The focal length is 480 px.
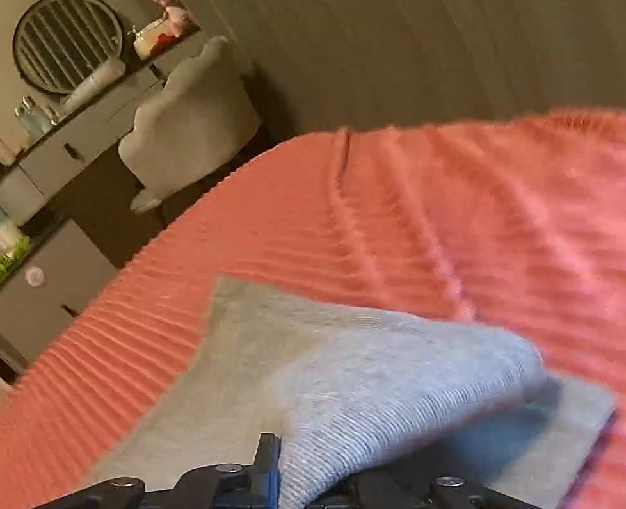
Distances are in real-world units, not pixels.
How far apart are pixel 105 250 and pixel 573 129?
1.35 m

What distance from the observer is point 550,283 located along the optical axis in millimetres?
222

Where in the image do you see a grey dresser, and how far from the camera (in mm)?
(68,156), 1262 mm

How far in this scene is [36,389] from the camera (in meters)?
0.43

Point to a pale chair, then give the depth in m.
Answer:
(189, 118), 1.214 m

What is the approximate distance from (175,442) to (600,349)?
0.23m

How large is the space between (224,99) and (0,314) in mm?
887

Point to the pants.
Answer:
[343, 374]

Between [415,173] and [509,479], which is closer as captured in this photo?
[509,479]

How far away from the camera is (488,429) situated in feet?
0.52

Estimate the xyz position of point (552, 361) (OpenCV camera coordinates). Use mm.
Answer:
(108, 44, 191)

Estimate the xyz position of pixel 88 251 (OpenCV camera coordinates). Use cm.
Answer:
(-66.8, -2.8, 131.8)

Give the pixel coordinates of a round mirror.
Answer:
(68,44)

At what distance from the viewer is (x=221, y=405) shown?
0.847ft

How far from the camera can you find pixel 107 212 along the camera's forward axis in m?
1.40

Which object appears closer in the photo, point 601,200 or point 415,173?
point 601,200

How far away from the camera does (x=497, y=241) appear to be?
0.880ft

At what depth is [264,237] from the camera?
41.2 cm

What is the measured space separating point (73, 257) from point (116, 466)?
46.83 inches

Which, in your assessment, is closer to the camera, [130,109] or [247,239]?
[247,239]

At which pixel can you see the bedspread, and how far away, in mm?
[599, 258], 216 mm

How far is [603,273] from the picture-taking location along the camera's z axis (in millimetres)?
208
